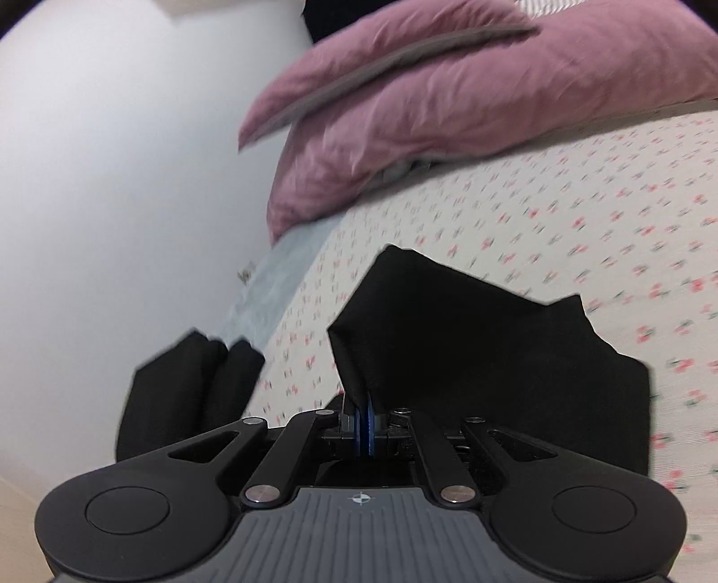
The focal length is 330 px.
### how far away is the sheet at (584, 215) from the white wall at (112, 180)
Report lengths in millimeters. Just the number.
1348

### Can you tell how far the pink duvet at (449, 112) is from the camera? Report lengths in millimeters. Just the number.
428

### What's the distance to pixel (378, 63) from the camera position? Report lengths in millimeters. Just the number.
452

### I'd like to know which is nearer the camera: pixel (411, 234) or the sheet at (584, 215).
sheet at (584, 215)

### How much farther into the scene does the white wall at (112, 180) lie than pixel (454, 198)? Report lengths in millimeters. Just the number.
439

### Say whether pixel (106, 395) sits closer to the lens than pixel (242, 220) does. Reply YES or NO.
YES

